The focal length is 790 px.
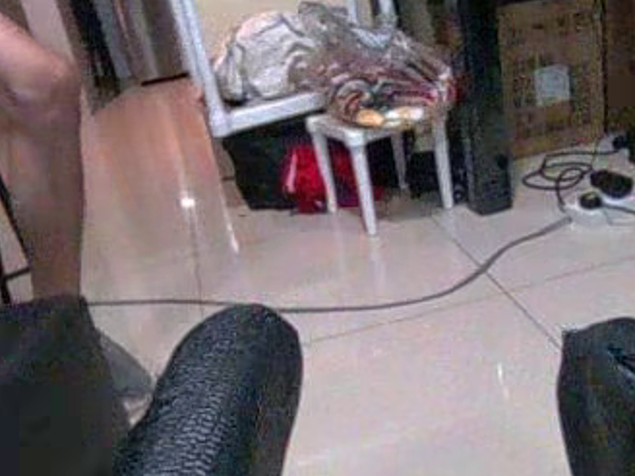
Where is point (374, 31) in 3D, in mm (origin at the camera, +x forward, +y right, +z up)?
(1649, 121, 419)

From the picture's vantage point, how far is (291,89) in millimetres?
2009

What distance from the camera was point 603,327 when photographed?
0.092m

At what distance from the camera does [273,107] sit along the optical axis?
1.982 meters

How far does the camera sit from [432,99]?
65.80 inches

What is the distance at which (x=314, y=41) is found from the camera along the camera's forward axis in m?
1.812

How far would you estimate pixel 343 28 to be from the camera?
5.537ft

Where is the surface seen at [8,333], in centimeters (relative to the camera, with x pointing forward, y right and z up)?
(95.0, -36.0, -11.4)

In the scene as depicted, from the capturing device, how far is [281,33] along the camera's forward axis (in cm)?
200.9

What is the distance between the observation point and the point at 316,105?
1.973 m

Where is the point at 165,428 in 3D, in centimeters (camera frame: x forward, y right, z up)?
(6.9, -1.3, -1.7)

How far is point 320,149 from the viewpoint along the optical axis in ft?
6.209
